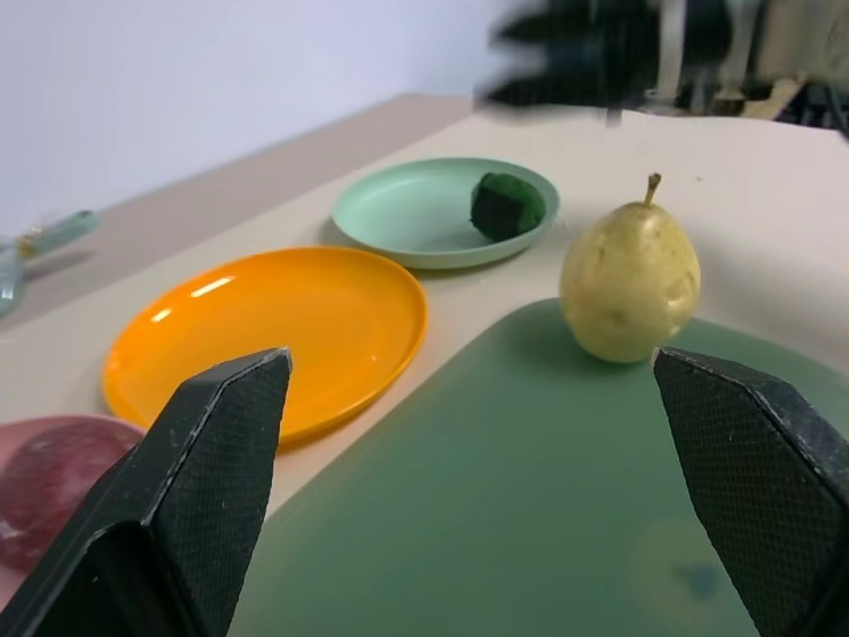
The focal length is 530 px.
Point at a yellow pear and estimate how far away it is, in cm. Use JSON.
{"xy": [632, 272], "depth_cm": 25.1}
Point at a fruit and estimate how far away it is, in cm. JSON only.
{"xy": [48, 477], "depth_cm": 20.6}
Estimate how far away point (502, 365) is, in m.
0.306
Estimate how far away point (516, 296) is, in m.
0.369
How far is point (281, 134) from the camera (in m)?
0.768
